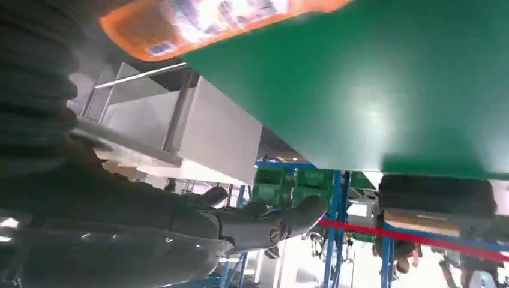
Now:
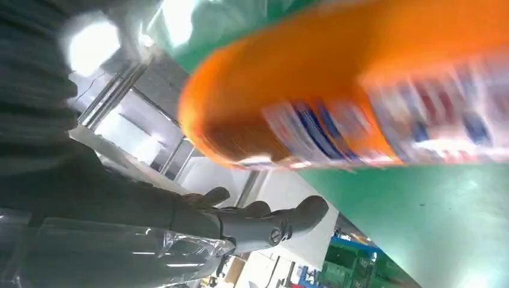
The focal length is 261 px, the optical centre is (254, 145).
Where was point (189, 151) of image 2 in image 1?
[104, 101]
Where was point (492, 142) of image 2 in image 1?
[258, 7]
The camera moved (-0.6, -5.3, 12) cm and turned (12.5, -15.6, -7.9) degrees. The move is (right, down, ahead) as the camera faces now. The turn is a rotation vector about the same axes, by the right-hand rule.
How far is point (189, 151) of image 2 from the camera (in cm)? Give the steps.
Match in image 1: (104, 101)
Lens distortion: small
Without the rotation = (104, 101) rotated by (-12.5, 15.6, 7.9) degrees = (192, 147)
Disparity in y = 147 - 151 = -4 px, too small to triangulate
Depth ~ 204.3 cm
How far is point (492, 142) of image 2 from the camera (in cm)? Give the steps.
Match in image 1: (258, 7)
Lens distortion: small
Without the rotation = (258, 7) rotated by (-12.5, 15.6, 7.9) degrees = (343, 75)
Disparity in x = 343 - 492 = -149 px
Pixels from centre = 343 - 254 = 89 px
Depth = (focal length * move right - pixels from centre * move ahead) / disparity = (261 * (-0.6) - 89 * 12) / (-149) = (-156.6 - 1068) / (-149) = -1224.6 / (-149) = 8.2 cm
